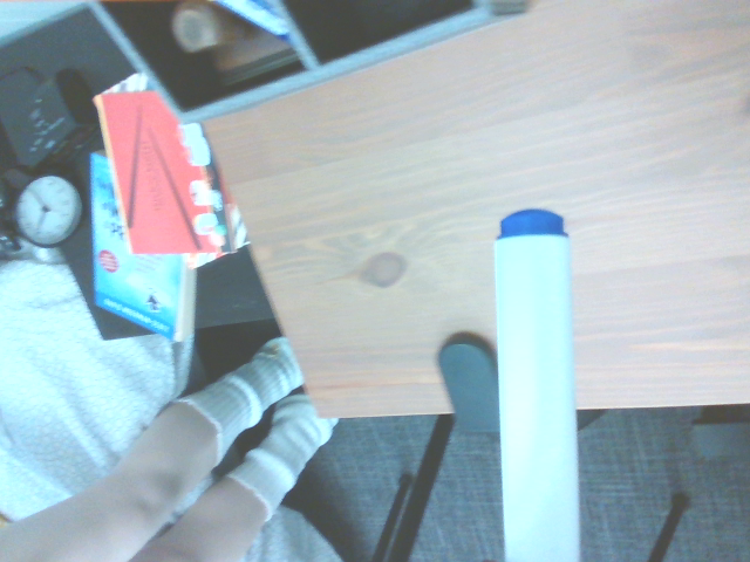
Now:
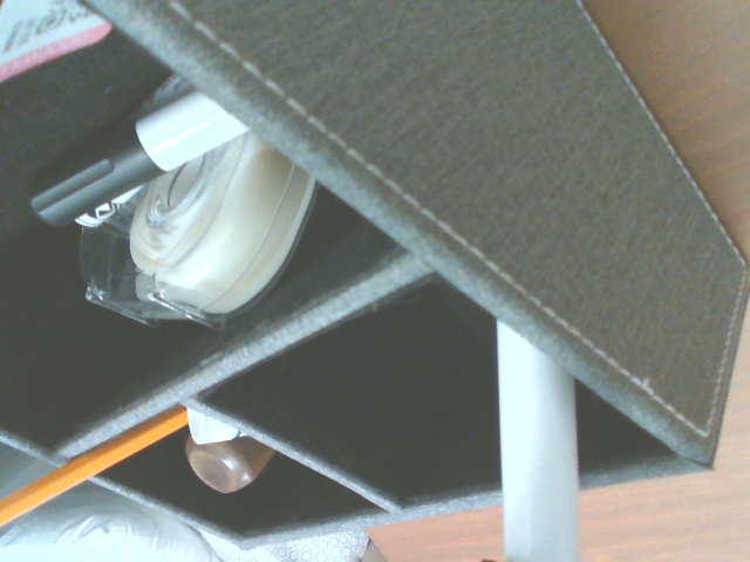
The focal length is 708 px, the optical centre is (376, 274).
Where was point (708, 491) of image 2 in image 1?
[461, 161]
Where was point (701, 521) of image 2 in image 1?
[452, 184]
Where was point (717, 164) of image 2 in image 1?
out of view
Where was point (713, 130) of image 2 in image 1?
out of view
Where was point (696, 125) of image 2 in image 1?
out of view
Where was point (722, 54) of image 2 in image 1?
out of view
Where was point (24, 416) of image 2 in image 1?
out of view
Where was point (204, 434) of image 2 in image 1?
out of view
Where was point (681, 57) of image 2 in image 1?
out of view
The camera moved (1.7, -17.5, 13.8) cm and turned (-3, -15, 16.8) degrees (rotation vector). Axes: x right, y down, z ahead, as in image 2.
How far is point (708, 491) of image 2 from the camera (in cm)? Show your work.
Same point in image 1: (461, 161)
Lens distortion: small
Corrected for the turn = (461, 161) rotated by (3, 15, -16.8) degrees = (613, 65)
Parallax in y = 65 - 491 = -426 px
Pixels from centre = 65 - 274 = -209 px
Depth = (focal length × move down - pixels from centre × move ahead) / parallax = (708 × (-17.5) - (-209) × 13.8) / (-426) = (-12390 - (-2884.2)) / (-426) = -9505.8 / (-426) = 22.3 cm
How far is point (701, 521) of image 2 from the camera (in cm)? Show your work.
Same point in image 1: (452, 184)
Lens distortion: small
Corrected for the turn = (452, 184) rotated by (3, 15, -16.8) degrees = (610, 92)
Parallax in y = 92 - 521 = -429 px
Pixels from centre = 92 - 274 = -182 px
Depth = (focal length × move down - pixels from centre × move ahead) / parallax = (708 × (-17.5) - (-182) × 13.8) / (-429) = (-12390 - (-2511.6)) / (-429) = -9878.4 / (-429) = 23.0 cm
